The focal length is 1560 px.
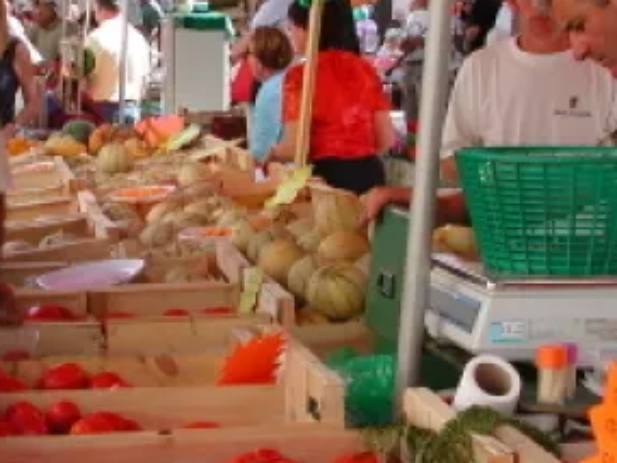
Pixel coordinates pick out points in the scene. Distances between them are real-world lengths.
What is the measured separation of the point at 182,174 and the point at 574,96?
100 inches

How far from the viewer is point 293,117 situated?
8.56 meters

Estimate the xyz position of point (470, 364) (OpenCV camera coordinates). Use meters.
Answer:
(0.29, 0.24, 2.78)

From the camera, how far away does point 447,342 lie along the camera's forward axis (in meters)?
3.29

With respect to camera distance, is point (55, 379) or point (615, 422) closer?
point (615, 422)

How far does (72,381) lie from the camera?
3468 mm

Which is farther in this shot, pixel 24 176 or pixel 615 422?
pixel 24 176

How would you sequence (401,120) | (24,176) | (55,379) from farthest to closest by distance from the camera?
1. (401,120)
2. (24,176)
3. (55,379)

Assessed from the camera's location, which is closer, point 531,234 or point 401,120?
point 531,234

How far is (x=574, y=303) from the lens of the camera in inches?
114

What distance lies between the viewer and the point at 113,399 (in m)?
3.22

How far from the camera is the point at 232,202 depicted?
6.68 metres

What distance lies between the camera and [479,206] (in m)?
2.97

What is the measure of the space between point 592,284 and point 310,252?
190 cm

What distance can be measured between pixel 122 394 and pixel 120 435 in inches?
14.1

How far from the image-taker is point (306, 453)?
9.34 feet

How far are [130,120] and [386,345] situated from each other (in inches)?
572

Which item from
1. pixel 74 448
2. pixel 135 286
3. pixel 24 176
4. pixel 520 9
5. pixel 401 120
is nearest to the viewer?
pixel 74 448

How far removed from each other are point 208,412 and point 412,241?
571 millimetres

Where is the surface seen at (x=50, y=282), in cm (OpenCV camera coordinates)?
(-73, 14, 437)

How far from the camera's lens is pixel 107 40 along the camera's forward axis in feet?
60.0

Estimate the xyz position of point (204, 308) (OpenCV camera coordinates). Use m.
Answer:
(-0.29, 0.22, 4.35)

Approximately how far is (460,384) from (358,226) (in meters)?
2.01
